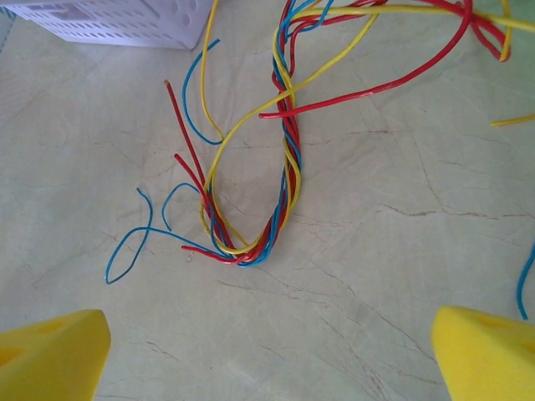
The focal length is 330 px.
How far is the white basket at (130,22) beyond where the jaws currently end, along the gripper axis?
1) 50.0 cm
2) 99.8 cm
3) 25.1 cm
3

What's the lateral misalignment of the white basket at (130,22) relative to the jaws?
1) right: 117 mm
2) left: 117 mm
2

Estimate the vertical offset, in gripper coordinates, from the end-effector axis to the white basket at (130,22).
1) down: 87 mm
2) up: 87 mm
2

